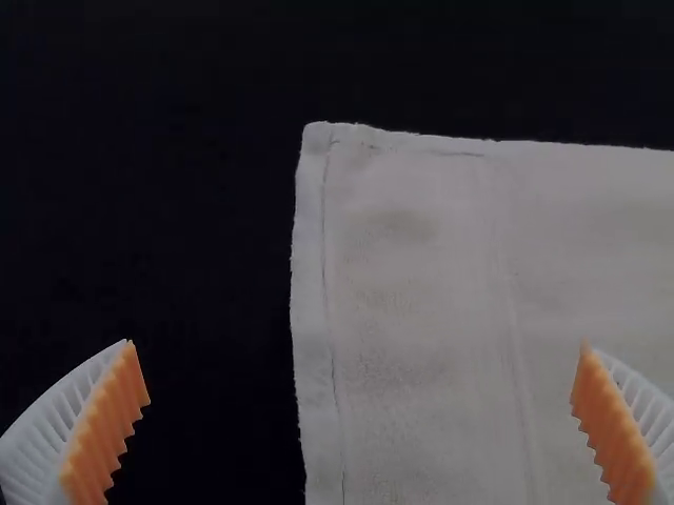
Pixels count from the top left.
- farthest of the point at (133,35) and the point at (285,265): point at (133,35)
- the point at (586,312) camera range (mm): 234
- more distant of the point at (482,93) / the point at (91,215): point at (482,93)
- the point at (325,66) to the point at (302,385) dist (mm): 164
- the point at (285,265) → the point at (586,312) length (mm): 128
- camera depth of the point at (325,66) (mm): 283
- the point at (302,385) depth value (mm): 206
